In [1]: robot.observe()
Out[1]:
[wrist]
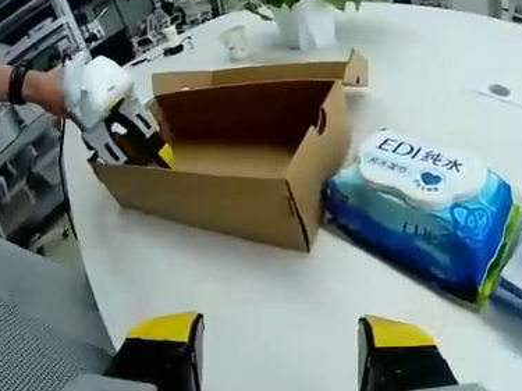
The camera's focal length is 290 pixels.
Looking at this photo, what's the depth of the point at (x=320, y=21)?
59.0 cm from the camera.
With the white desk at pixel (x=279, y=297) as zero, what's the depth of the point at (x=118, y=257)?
About 9.0 cm.
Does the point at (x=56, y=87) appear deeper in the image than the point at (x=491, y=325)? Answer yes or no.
yes
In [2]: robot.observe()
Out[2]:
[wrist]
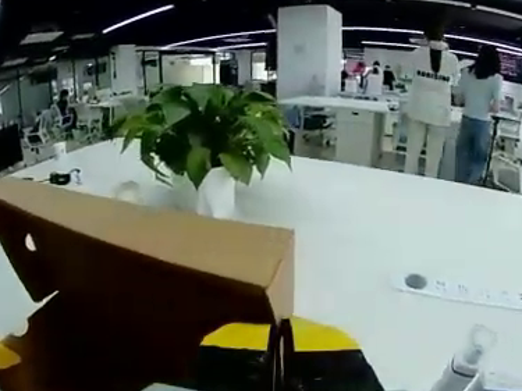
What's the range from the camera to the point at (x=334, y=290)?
Maybe 43.2 cm.
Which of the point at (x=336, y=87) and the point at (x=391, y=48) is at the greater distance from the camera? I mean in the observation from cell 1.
The point at (x=391, y=48), by depth.
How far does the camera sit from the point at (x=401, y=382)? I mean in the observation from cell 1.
The camera is 6.1 cm from the point at (x=401, y=382).
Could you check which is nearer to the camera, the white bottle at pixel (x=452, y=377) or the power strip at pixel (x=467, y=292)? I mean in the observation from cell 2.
The nearer one is the white bottle.
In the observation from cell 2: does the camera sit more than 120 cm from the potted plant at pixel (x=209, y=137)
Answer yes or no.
no
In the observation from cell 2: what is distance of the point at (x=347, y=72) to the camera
It's 537.5 cm away.
